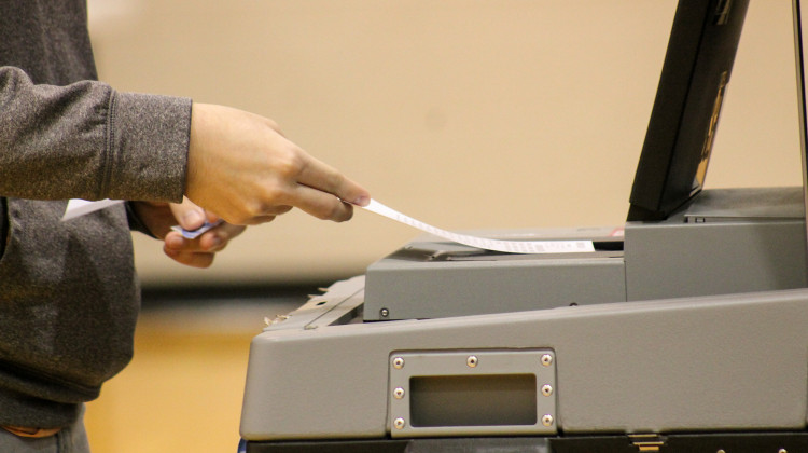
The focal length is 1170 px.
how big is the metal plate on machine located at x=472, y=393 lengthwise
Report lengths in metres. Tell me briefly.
It's 0.129 meters long.
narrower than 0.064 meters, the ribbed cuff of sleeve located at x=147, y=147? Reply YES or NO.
NO
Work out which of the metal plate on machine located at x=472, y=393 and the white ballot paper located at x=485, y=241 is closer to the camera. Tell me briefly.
The metal plate on machine sits closer.
